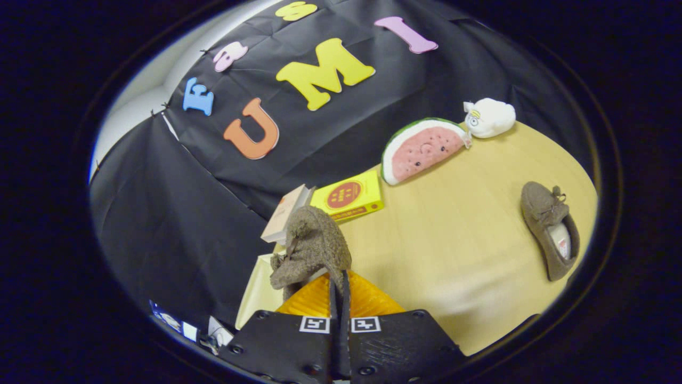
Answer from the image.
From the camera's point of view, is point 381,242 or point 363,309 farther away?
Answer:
point 381,242
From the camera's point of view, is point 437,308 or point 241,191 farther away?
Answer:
point 241,191
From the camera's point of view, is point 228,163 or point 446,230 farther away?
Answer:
point 228,163
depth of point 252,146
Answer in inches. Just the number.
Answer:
31.9
